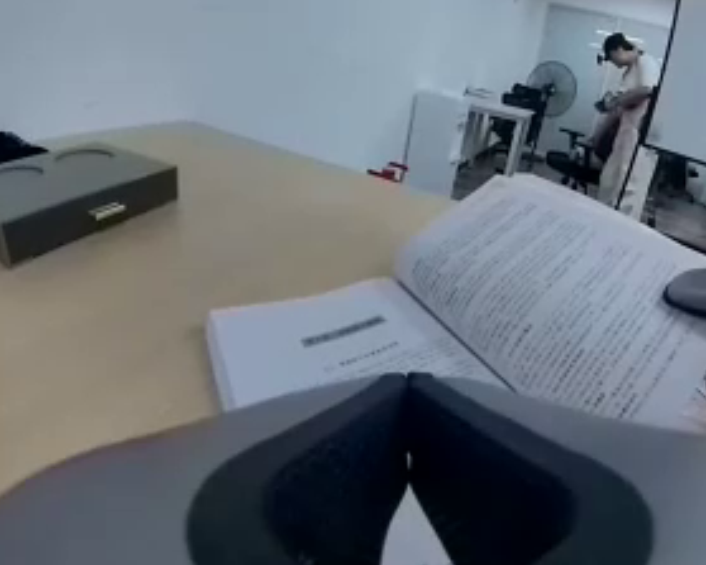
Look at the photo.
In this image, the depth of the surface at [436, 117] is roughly 2.15 metres.
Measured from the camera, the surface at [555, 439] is 0.07 metres away.
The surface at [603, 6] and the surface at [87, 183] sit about 5.58 metres from each other.
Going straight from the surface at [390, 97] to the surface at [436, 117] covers 0.41 metres.
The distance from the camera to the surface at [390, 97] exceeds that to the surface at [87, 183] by 1.48 metres.
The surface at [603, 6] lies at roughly 3.34 metres from the camera.
